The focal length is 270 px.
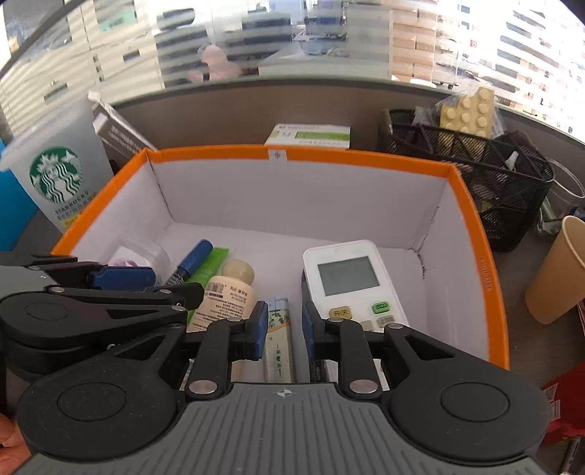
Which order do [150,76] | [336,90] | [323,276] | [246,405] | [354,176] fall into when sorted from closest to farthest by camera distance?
[246,405] → [323,276] → [354,176] → [336,90] → [150,76]

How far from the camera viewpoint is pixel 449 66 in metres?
0.216

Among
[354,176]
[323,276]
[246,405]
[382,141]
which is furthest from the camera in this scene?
[382,141]

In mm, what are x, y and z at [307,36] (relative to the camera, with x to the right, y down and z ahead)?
(28, -228, 238)

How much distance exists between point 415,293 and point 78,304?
243mm

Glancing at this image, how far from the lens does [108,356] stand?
0.064 metres

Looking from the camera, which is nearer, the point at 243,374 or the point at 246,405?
the point at 246,405

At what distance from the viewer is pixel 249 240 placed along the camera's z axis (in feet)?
0.936

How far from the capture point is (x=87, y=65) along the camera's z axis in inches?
11.29

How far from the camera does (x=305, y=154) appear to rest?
205 millimetres

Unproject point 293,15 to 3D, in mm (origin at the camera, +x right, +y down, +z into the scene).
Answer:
(12, -247, 221)

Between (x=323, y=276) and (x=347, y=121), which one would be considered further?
(x=347, y=121)

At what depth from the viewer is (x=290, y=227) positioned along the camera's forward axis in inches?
10.67

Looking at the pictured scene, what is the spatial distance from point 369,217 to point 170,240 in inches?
8.48

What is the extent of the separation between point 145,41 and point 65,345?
382 millimetres

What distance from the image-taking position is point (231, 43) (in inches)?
10.14

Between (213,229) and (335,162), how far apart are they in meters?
0.160

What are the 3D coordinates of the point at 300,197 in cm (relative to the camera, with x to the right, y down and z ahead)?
(1.6, -4.0, 23.8)

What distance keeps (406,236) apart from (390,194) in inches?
2.12

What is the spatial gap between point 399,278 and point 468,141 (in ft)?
0.558

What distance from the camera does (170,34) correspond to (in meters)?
0.252

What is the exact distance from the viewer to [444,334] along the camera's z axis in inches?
6.28

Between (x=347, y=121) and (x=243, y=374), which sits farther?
(x=347, y=121)
